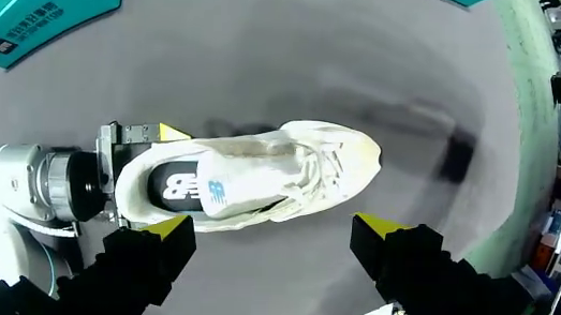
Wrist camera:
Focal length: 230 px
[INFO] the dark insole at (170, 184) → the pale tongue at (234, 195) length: 84 millimetres
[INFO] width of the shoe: 80 millimetres
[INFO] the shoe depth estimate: 203 millimetres
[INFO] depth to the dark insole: 228 millimetres
